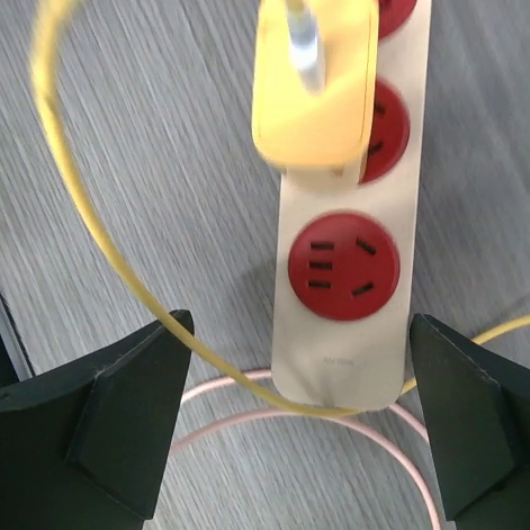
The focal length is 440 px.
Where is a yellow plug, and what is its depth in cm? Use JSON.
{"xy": [312, 135], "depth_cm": 9.8}
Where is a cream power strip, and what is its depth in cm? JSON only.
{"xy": [344, 252], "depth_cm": 13.8}
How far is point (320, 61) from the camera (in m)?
0.089
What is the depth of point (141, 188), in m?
0.187
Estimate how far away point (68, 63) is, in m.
0.187
